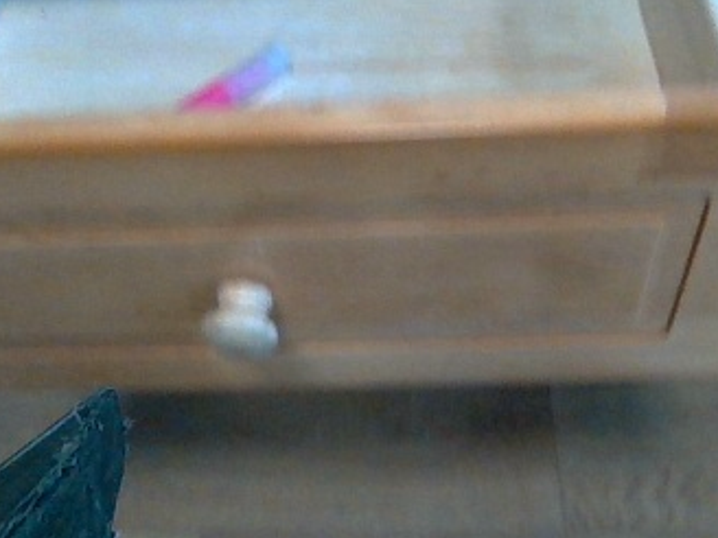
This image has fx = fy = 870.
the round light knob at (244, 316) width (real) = 0.9 in
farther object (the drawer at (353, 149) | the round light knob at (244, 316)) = The round light knob
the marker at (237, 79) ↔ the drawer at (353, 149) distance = 6.3 in
